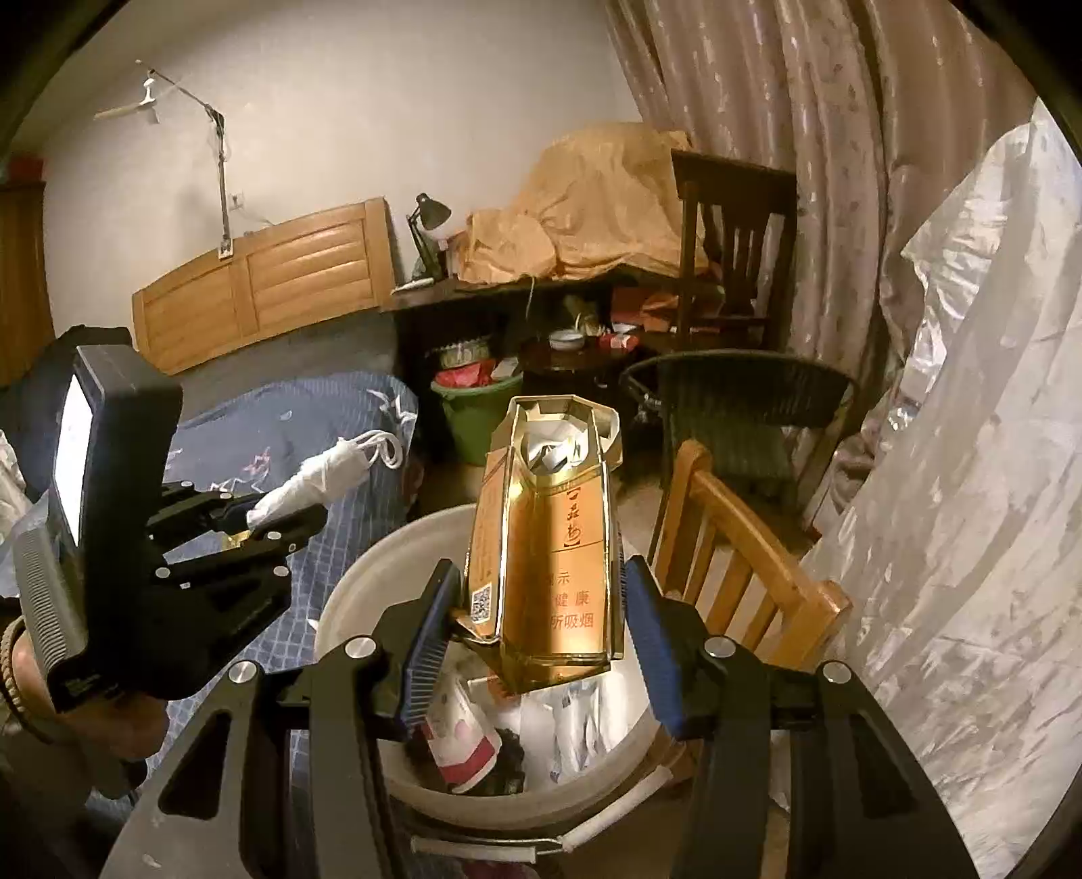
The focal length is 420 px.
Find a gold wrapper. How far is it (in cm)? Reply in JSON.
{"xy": [542, 614], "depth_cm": 11.0}
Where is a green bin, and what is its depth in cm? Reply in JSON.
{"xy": [475, 413], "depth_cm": 134.4}
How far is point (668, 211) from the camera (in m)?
1.12
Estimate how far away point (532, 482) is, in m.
0.14
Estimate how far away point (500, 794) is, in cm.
27.2
